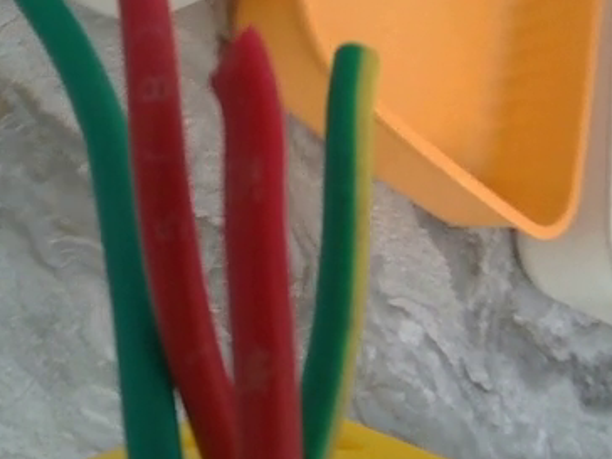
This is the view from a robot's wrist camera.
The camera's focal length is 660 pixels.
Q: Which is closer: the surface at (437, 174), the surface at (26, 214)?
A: surface at (26, 214)
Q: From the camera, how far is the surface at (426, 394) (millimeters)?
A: 413
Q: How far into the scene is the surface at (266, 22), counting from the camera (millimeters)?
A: 290
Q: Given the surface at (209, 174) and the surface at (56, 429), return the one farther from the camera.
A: surface at (209, 174)
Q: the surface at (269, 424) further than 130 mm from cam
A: No
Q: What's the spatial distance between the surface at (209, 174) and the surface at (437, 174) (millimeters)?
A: 113
